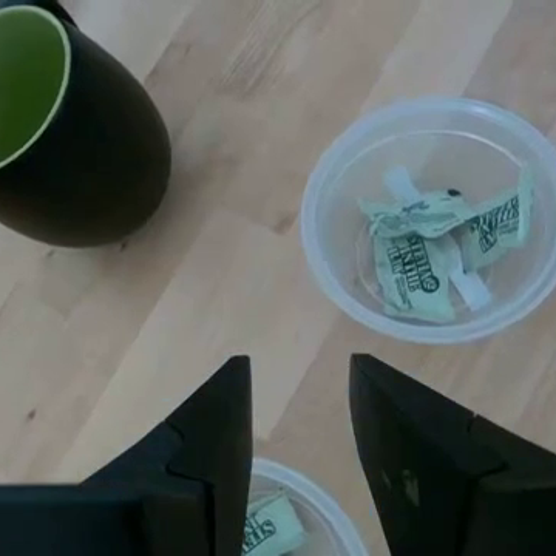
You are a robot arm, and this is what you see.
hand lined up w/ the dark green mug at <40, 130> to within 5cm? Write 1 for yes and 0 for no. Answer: 0
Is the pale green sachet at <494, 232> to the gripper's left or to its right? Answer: right
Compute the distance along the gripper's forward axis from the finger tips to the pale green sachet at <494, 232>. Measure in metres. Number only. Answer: 0.112
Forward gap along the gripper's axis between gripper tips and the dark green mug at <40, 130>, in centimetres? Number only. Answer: 11.3
